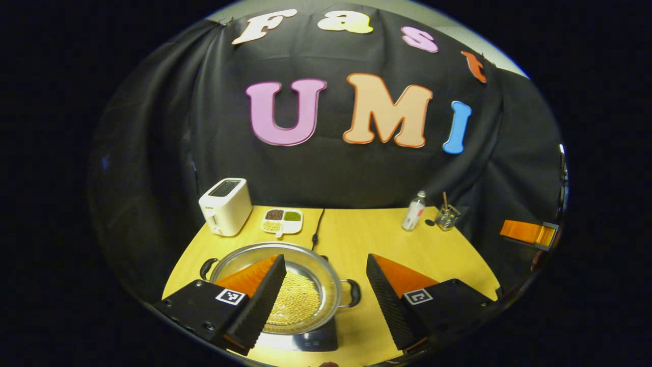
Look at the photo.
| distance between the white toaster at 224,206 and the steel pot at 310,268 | 0.35 metres |
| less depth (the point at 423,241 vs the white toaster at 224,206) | the white toaster at 224,206 |
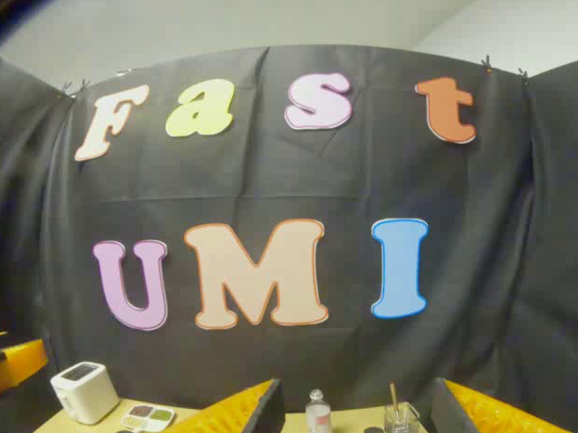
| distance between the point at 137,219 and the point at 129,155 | 0.25 metres |
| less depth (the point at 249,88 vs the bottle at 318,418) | the bottle at 318,418 |
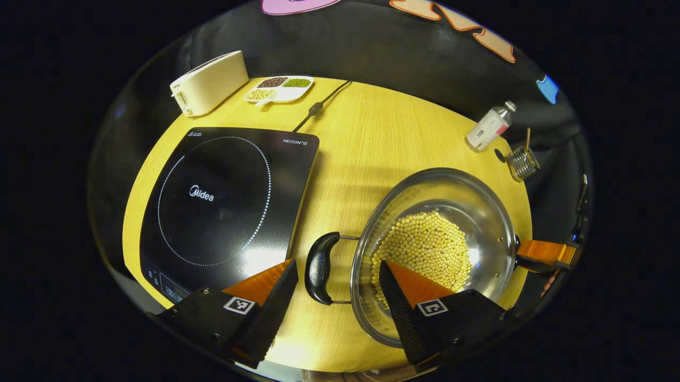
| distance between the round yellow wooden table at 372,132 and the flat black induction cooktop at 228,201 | 0.28 metres |
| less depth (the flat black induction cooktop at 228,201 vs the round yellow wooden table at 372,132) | the flat black induction cooktop |
